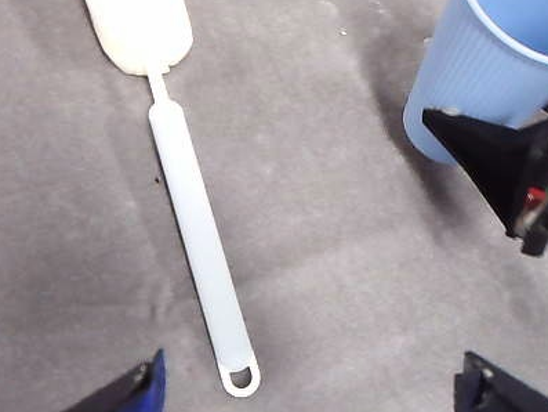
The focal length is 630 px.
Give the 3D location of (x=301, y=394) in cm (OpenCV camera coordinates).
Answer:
(1.4, 9.7, 31.8)

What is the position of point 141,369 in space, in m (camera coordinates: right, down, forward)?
(-0.026, 0.032, 0.122)

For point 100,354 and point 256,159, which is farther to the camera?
point 256,159

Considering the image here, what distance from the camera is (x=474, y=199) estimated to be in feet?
1.325

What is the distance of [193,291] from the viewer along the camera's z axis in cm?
33.4

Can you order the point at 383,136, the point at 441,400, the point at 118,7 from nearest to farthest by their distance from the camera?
the point at 441,400 → the point at 118,7 → the point at 383,136

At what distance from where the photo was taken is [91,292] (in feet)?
1.057

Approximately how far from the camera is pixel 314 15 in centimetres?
45.2

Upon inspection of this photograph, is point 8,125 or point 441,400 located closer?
point 441,400

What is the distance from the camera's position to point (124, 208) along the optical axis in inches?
13.75

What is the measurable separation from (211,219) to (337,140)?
0.365 ft

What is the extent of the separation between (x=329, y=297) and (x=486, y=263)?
0.108 m

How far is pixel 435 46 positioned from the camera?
0.339m

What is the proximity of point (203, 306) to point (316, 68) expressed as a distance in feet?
0.625

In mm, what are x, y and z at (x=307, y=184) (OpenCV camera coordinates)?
(20, -13, 381)

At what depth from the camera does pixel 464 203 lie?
40.0cm

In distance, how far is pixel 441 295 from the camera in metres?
0.364

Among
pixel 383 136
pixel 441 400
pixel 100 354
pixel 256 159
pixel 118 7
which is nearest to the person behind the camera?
pixel 100 354

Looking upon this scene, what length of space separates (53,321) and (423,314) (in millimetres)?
199

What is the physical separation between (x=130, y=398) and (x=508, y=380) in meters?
0.068

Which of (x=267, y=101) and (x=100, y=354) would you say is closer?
(x=100, y=354)

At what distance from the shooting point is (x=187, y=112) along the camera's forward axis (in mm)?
389

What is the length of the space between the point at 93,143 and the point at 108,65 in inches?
2.24
